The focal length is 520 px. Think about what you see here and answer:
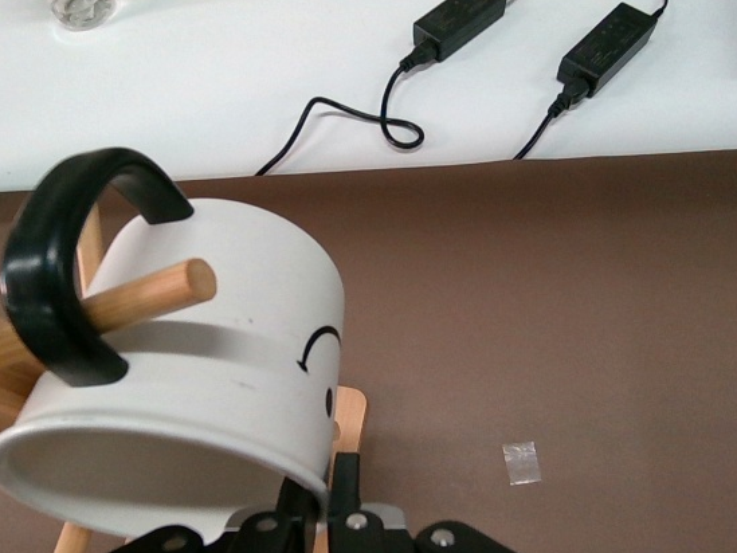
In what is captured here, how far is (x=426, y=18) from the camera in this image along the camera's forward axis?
58.3cm

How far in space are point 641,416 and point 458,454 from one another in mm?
144

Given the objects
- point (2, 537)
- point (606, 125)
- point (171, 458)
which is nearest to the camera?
point (171, 458)

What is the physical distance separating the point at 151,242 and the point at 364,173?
389mm

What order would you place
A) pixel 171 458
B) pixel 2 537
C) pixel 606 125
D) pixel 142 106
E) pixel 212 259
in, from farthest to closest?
pixel 142 106
pixel 606 125
pixel 2 537
pixel 171 458
pixel 212 259

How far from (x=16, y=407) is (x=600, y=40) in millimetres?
602

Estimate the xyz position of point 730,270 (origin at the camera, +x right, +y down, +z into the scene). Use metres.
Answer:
(0.311, -0.005, 0.449)

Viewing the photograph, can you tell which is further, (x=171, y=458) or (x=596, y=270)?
(x=596, y=270)

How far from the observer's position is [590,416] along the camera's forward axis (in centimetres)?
40.5

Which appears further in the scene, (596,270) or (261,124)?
(261,124)

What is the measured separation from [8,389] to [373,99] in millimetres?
504

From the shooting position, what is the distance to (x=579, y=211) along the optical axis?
487mm

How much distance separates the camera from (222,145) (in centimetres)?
56.5

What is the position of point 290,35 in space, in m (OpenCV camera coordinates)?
(-0.094, -0.291, 0.629)

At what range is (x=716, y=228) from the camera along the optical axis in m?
0.467

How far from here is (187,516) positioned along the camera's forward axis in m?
0.180

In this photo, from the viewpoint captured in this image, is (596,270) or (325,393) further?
(596,270)

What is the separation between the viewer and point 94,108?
1.996 feet

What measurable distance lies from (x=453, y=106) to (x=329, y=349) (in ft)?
1.508

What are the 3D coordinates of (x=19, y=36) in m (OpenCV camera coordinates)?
(-0.460, -0.316, 0.678)

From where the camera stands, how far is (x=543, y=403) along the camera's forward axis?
1.354 feet

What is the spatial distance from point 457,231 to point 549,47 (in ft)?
0.869

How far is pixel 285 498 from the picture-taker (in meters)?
0.131
